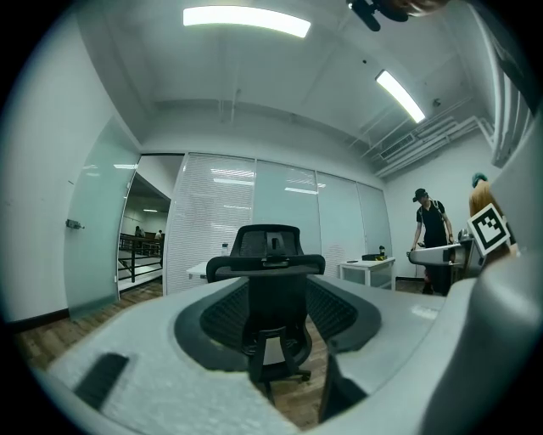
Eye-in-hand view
[request] What depth does the camera see the surface at 321,160 at in metres? Roughly is fine. Answer in JSON.
[reply] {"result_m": 2.2}
[request] Which one is farther, camera-wise: the surface at 303,127 or the surface at 321,214? Answer in JSON.
[reply] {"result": "surface at 303,127"}
[request] I want to know how far the surface at 178,128 is from the camera. [metres] Roughly is fine. Answer in JSON.
[reply] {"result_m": 1.6}
[request] Find which of the surface at 383,163 and the surface at 184,177 lies farther from the camera. Answer in JSON.
[reply] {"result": "surface at 383,163"}
[request] Can you tell how far the surface at 179,241 is from the camera in metres? Roughly is fine. Answer in JSON.
[reply] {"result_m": 1.4}
[request] Tell me how far it is between the surface at 179,241 and the surface at 303,127. [metres] Roughly is fine. Answer in JSON.
[reply] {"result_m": 3.0}
